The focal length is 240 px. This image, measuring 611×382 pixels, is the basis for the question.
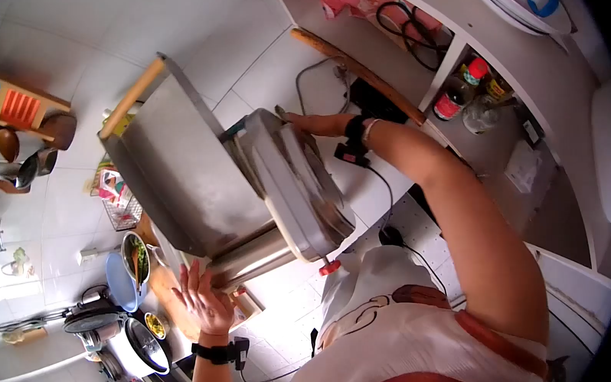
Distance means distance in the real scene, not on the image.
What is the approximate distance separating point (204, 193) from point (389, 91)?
0.497 m

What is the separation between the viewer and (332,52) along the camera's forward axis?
58.4 cm

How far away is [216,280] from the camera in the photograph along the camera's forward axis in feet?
1.242

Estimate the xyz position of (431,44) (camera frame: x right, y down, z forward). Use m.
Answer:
(0.360, -0.391, 0.482)

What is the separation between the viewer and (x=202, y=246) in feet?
1.270

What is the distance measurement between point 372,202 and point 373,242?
70.3 centimetres

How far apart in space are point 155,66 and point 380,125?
1.161 feet

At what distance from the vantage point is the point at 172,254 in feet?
1.131

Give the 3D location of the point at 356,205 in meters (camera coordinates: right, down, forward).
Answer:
(0.129, 0.037, 0.587)

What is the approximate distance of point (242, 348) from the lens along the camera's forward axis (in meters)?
0.364

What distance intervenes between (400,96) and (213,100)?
0.560 meters

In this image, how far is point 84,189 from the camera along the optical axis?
0.473m

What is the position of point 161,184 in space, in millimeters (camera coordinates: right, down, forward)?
(-244, -10, 347)

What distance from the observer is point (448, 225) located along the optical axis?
0.829 ft

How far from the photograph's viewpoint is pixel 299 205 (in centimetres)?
29.5

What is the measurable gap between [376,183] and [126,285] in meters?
1.190

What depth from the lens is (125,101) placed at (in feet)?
0.829
